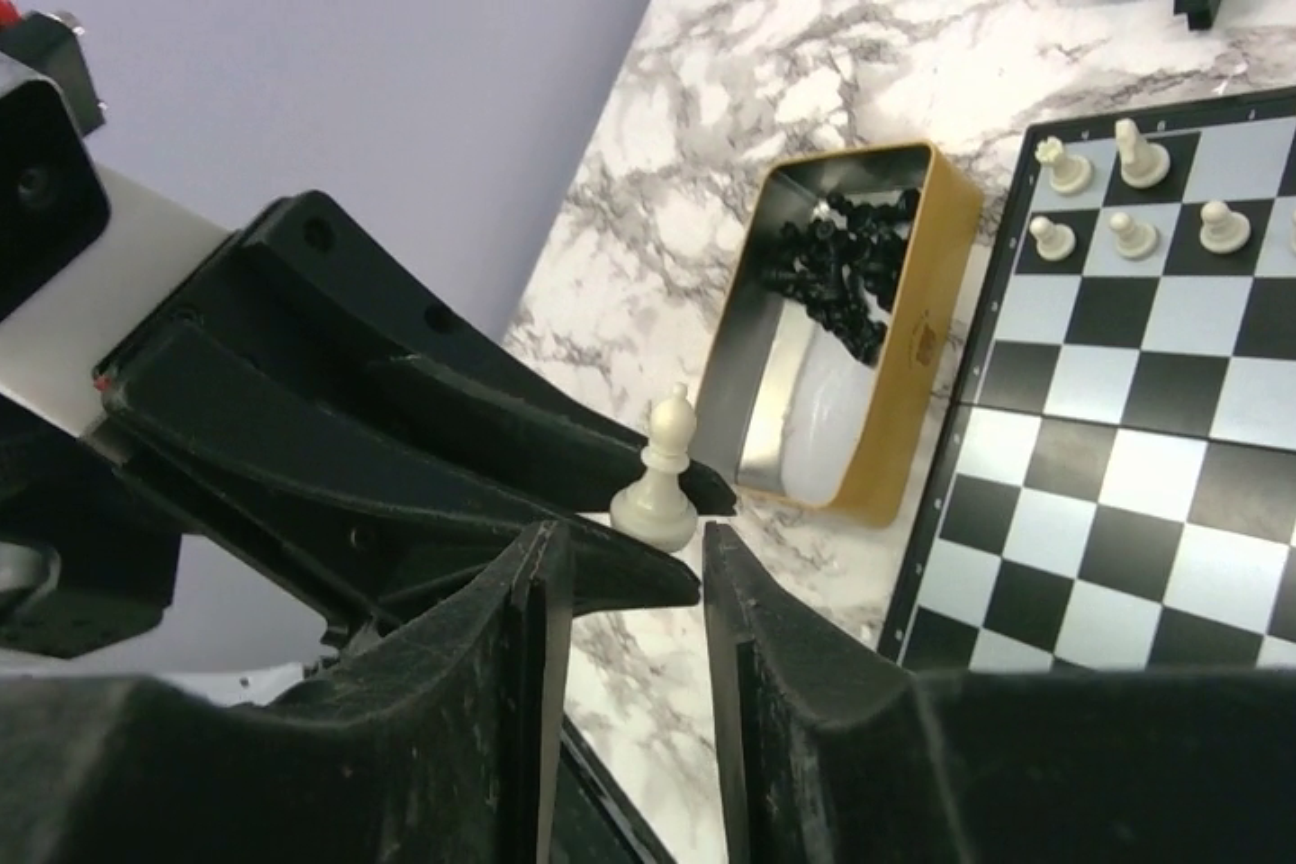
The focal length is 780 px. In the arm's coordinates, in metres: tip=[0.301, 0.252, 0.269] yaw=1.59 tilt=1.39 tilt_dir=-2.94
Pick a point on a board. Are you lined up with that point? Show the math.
Board: pixel (1170, 517)
Spot straight below the gripper: (1091, 665)
Error right in the image ≈ 0.041 m
Error up in the image ≈ 0.049 m
Image right, in the arm's axes = (cos(yaw), sin(yaw)) = (cos(1.59), sin(1.59)) = (-0.019, 1.000)
Image up, in the arm's axes = (-sin(yaw), cos(yaw)) = (-1.000, -0.019)
Move = error right × image right + error up × image up = 0.041 × (-0.019, 1.000) + 0.049 × (-1.000, -0.019) = (-0.050, 0.040) m
New position = tip + move = (0.301, 0.252) + (-0.050, 0.040) = (0.251, 0.292) m
Length of the move = √((-0.050)² + 0.040²) = 0.064 m
Lined up (within 0.02 m)? 0.064 ≥ 0.02, so no
